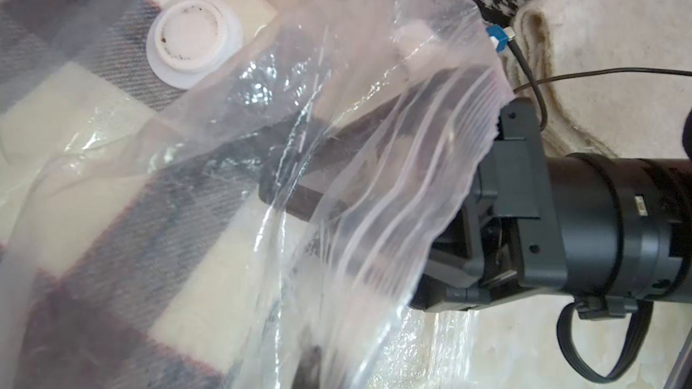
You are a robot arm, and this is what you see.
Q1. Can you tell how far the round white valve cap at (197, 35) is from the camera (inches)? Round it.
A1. 7 inches

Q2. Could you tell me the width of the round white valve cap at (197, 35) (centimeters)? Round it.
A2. 5 centimeters

